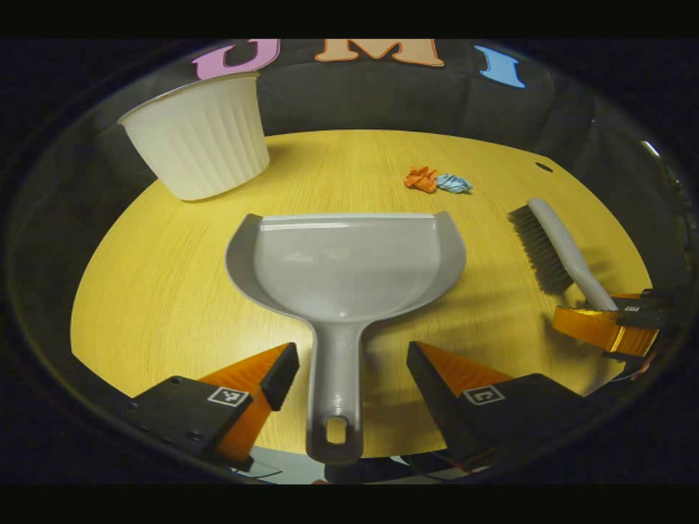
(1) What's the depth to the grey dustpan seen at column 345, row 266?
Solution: roughly 217 mm
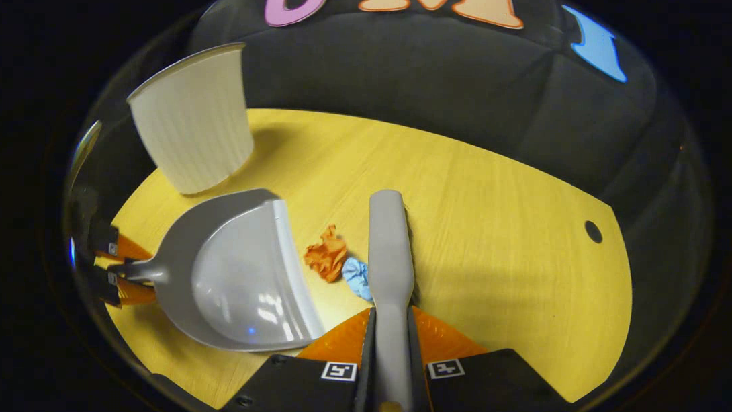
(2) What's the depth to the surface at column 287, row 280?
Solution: roughly 200 mm
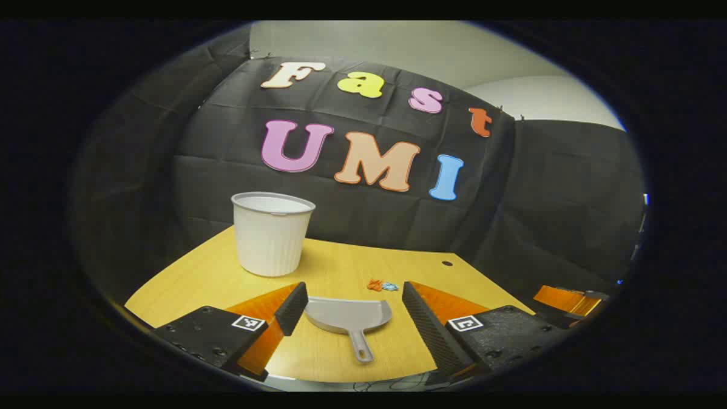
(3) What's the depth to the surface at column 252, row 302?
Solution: roughly 94 mm
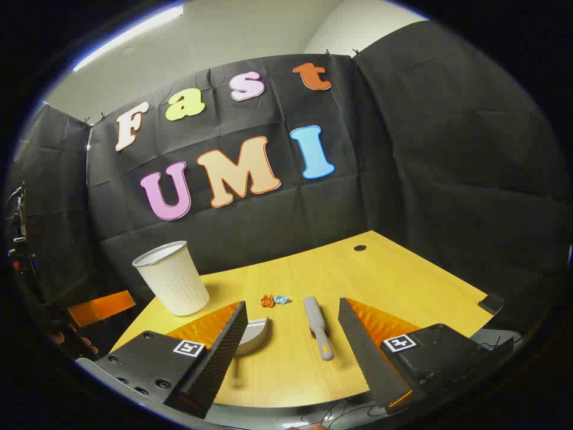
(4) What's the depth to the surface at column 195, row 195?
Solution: roughly 884 mm
